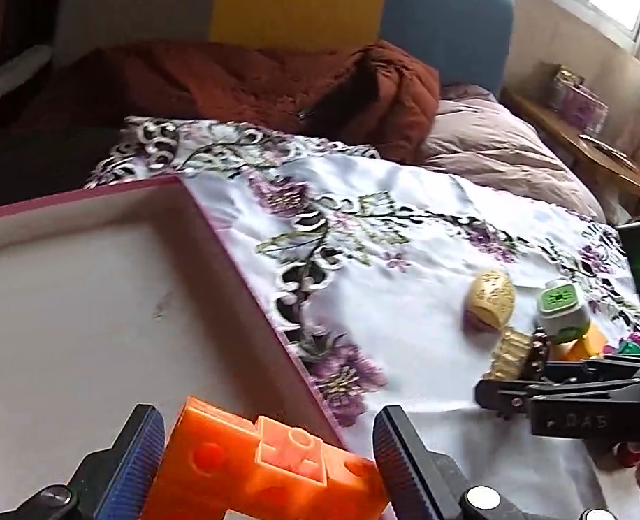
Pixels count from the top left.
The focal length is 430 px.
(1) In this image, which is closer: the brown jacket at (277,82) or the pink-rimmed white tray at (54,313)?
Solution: The pink-rimmed white tray
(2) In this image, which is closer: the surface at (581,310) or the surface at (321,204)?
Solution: The surface at (581,310)
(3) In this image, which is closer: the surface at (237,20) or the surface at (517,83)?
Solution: The surface at (237,20)
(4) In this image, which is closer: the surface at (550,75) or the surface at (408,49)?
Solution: The surface at (408,49)
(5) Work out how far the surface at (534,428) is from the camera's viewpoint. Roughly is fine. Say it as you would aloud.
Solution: Nineteen centimetres
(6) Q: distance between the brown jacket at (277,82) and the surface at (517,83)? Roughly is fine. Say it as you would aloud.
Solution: One hundred two centimetres
